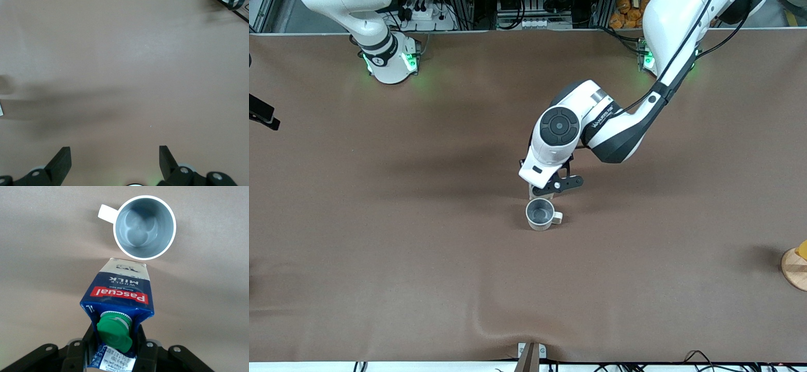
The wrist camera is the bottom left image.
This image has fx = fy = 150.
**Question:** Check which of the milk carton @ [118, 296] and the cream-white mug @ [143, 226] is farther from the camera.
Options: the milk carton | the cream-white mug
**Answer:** the cream-white mug

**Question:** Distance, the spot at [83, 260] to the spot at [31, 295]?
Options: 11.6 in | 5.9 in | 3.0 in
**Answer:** 5.9 in

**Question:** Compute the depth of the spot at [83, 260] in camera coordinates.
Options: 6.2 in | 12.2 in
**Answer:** 12.2 in

